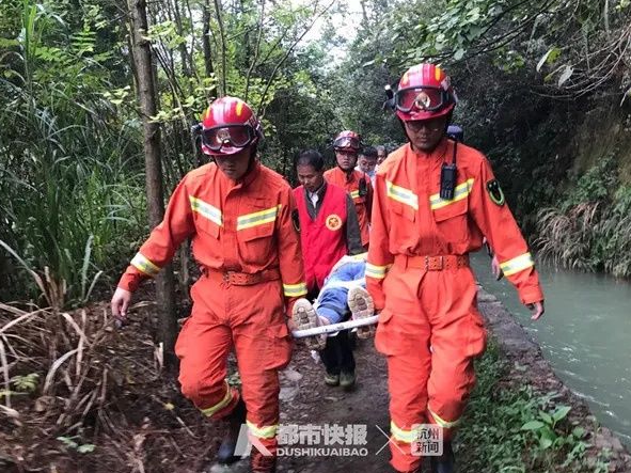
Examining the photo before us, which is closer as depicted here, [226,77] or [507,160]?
[226,77]

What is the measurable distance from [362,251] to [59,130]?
2.19m

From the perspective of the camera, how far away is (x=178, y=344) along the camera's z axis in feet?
11.1

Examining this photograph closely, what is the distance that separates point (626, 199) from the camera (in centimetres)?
976

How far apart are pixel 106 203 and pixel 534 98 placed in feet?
35.4

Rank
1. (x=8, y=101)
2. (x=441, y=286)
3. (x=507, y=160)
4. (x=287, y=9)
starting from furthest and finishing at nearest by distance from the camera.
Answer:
(x=507, y=160) > (x=287, y=9) > (x=8, y=101) > (x=441, y=286)

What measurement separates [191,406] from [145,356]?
0.44m

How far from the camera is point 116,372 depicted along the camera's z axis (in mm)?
3624

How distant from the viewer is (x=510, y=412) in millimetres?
3659

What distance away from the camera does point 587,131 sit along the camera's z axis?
40.2 feet

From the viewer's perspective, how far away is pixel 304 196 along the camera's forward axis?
4872 millimetres

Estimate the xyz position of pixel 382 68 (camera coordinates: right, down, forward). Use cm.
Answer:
(165, -409, 1543)

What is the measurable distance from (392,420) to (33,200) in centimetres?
248

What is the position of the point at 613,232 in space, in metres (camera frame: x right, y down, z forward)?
(4.72, -0.07, 9.77)

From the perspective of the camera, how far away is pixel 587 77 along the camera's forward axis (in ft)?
15.4

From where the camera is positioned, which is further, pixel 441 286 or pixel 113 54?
pixel 113 54

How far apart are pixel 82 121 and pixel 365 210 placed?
255cm

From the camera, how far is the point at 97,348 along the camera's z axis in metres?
3.61

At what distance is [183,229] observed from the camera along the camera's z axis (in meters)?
3.35

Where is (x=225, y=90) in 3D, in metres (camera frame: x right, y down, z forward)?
(-0.76, -1.24, 5.45)

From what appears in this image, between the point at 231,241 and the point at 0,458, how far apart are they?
1.39m

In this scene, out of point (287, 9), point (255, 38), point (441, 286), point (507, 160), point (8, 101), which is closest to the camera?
point (441, 286)

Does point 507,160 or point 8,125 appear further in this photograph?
point 507,160
